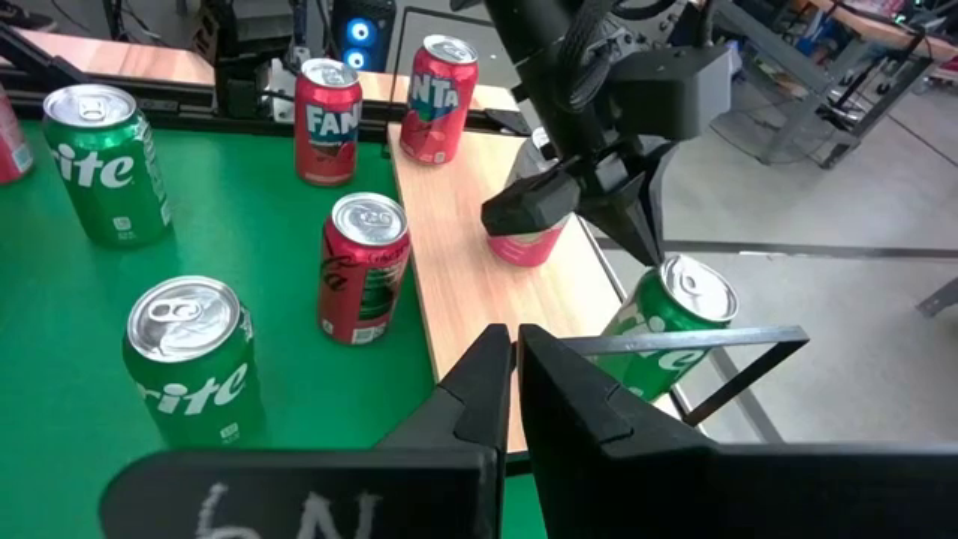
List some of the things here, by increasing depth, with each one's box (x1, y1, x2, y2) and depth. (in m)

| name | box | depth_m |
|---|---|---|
| green sprite can | [123, 277, 265, 448] | 0.249 |
| green sprite can | [596, 255, 738, 401] | 0.313 |
| red soda can | [317, 193, 410, 344] | 0.334 |
| green sprite can | [43, 84, 171, 247] | 0.345 |
| wooden board | [389, 124, 620, 452] | 0.430 |
| red soda can | [295, 58, 362, 186] | 0.457 |
| red soda can | [400, 34, 478, 163] | 0.466 |
| wooden board | [19, 30, 518, 111] | 0.583 |
| wooden board | [807, 0, 958, 61] | 2.386 |

